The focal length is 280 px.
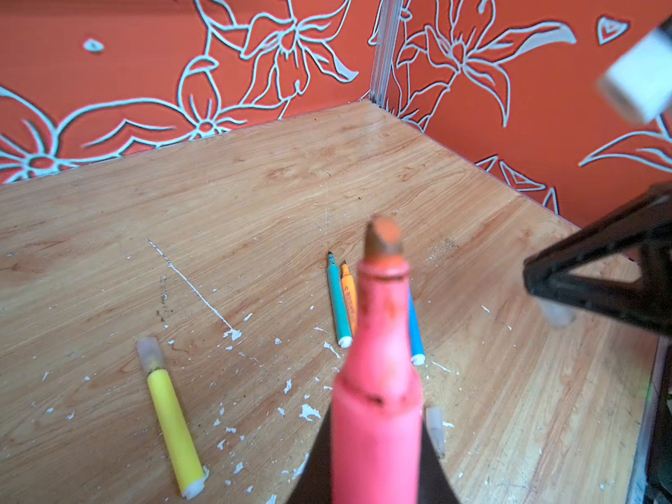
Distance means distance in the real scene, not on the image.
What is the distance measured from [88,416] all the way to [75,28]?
1.448 ft

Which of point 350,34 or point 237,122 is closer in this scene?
point 237,122

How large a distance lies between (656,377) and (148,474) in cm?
52.5

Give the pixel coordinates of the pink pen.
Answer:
[377, 393]

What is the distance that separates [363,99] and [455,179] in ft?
1.29

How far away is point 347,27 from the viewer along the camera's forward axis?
625 mm

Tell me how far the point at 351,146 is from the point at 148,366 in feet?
1.52

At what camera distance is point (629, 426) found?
266 mm

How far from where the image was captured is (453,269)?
38.6 cm

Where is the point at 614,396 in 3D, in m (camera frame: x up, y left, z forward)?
(-0.149, -0.308, 0.285)

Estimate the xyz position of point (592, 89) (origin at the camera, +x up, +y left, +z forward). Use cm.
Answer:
(26.4, -44.6, 43.6)

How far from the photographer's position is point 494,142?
59.8 cm

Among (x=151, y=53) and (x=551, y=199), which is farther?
(x=551, y=199)

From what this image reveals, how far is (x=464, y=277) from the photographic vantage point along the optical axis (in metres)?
0.38

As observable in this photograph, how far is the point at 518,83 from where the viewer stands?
0.52 meters

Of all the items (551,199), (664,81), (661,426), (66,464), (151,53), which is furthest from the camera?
(551,199)

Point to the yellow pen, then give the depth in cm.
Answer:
(169, 419), 24.8 cm

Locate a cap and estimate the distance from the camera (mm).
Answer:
[150,353], 281 mm

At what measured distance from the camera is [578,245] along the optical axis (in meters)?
0.15

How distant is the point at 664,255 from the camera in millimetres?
118
